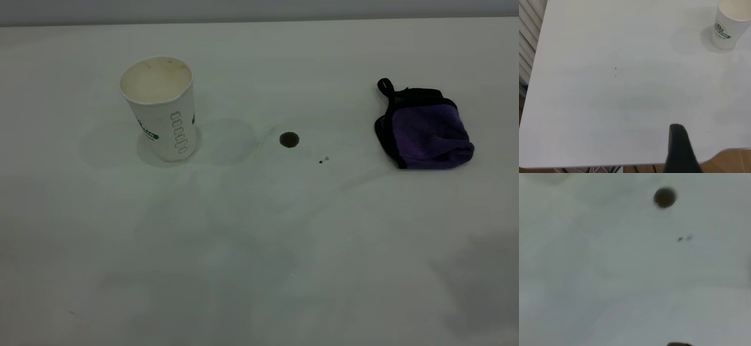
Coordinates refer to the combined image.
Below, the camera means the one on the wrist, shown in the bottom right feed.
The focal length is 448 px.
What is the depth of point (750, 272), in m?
0.494
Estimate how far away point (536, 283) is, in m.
0.541
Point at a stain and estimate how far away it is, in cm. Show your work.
Location: (664, 196)
Edge pixels: (656, 205), (674, 188)
Apparent size = sqrt((674 - 656)**2 + (205 - 188)**2) = 25 px
True size ~ 3.1 cm
Depth = focal length * true size / apparent size = 448 * 3.1 / 25 = 55.6 cm
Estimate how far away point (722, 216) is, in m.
0.527
